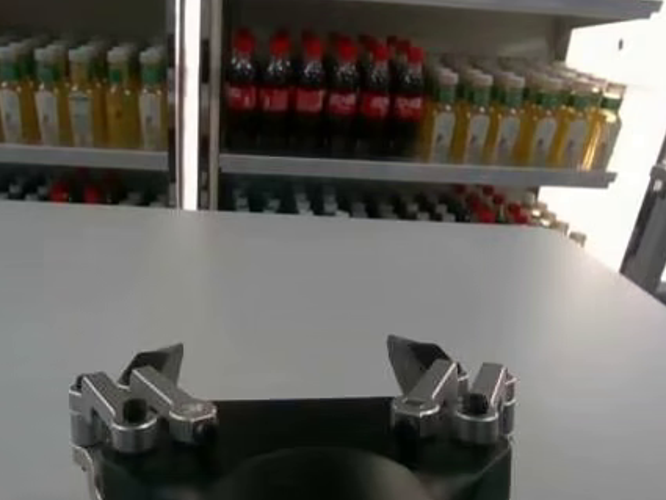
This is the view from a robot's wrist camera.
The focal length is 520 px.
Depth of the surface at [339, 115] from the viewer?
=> 1.103 m.
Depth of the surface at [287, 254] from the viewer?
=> 0.512 m.
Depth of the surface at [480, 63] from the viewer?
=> 1.304 m.
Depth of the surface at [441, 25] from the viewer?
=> 1.391 m.
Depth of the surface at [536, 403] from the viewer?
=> 0.355 m.
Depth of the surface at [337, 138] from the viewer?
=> 1.128 m.
